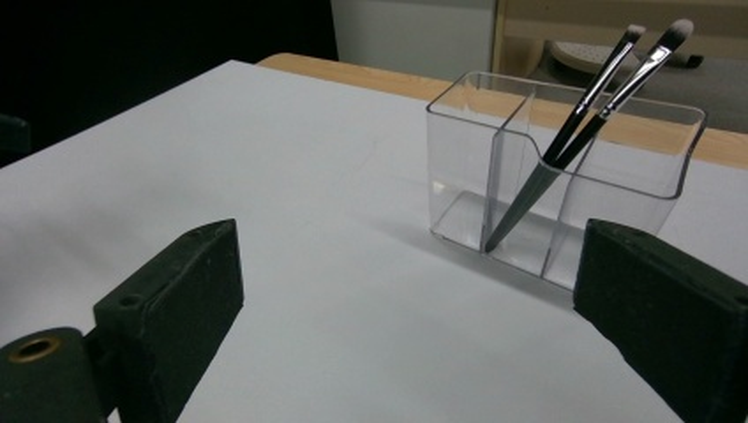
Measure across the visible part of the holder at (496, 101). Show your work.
Real size ≈ 12.5 cm
Edges: (428, 164), (672, 205)
Apparent size = √((672 − 428)² + (205 − 164)²) = 247 px
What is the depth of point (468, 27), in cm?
138.8
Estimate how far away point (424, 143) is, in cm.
37.4
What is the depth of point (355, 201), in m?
0.32
